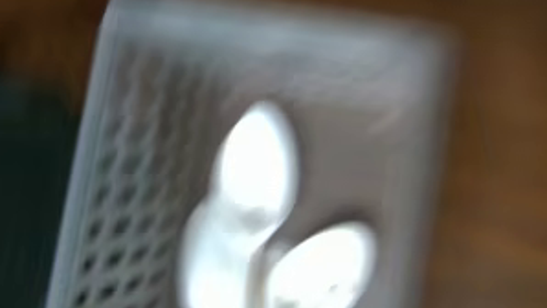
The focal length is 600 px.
* **3D dist the spot at pixel <116, 19> to the spot at pixel <428, 105>:** 0.150 metres
* **real distance the spot at pixel <494, 281> to the spot at pixel <525, 88>:** 0.095 metres
* **the spot at pixel <44, 4> depth estimate:** 0.350 metres
* **dist the spot at pixel <503, 176> to the spot at pixel <171, 211>:** 0.166 metres
* **the spot at pixel <428, 105> depth (from camera):** 0.290 metres
* **distance from camera to the spot at pixel <116, 19>:** 0.236 metres
